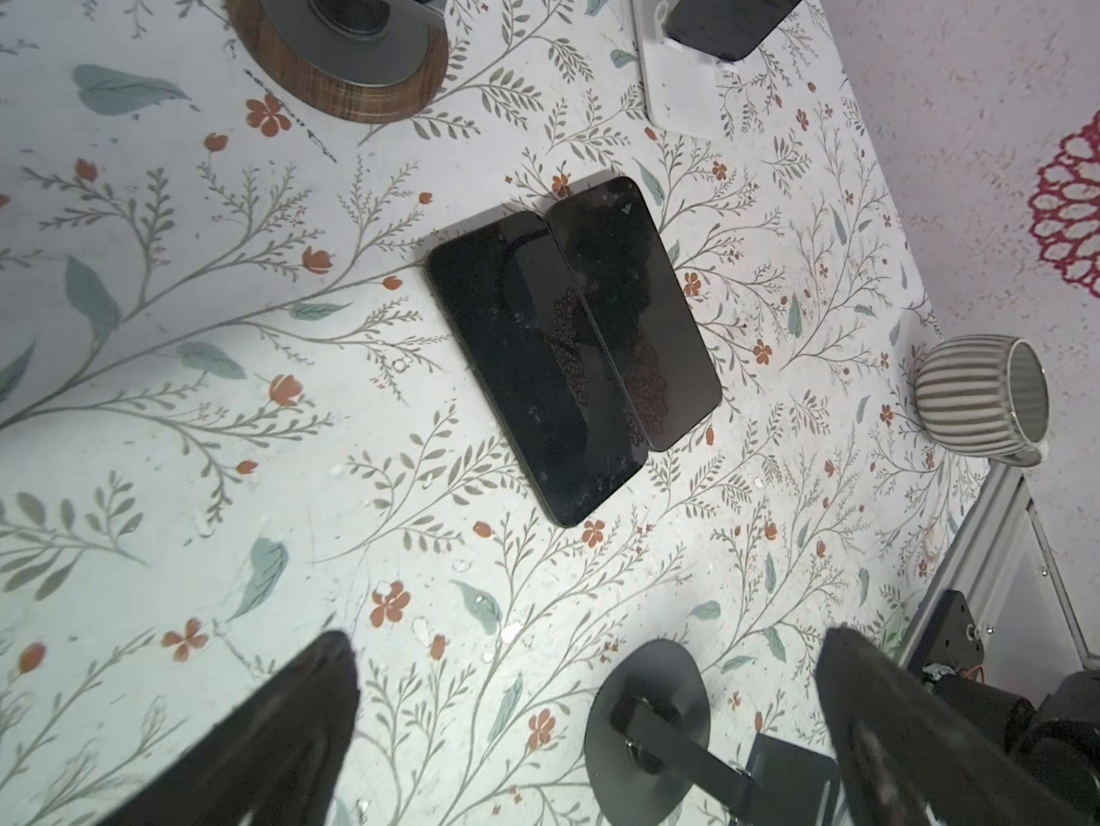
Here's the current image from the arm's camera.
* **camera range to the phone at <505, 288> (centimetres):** 25
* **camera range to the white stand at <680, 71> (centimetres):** 35
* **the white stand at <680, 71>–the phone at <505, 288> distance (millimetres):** 208
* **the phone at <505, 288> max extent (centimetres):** 15
